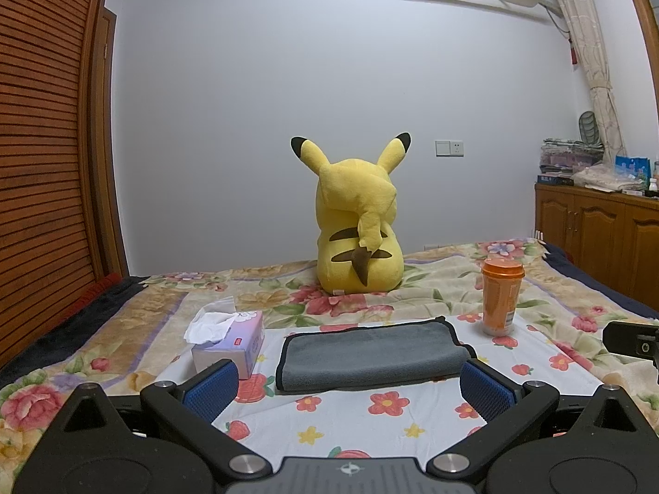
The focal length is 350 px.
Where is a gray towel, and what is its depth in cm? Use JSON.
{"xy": [383, 355], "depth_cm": 53.6}
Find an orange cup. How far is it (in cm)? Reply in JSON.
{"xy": [501, 274], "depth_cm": 55.9}
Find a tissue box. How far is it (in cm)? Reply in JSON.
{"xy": [241, 343], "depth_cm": 50.3}
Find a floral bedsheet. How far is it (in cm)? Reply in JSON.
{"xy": [136, 345], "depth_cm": 60.8}
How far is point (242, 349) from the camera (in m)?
0.492
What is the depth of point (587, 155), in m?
1.539
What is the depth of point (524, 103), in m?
1.737
